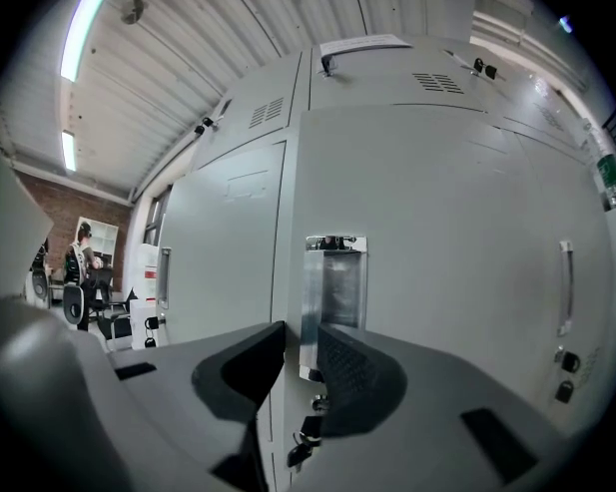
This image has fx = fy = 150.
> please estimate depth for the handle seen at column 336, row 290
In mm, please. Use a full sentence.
The depth of the handle seen at column 336, row 290 is 118 millimetres.
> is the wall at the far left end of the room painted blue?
No, it's brown brick.
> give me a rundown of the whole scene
A gripper with dark fingertips is up close to a bank of light grey metal cabinets with metal handles and keys hanging from the locks. Off to the left the room opens up, with people near office chairs in front of a brick wall. Strip lights hang under a pale ribbed ceiling.
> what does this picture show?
A wide-angle view of a gripper in front of the handle of a grey metal cabinet, with an office-like room in the background.
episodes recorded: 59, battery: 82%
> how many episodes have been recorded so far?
59 episodes
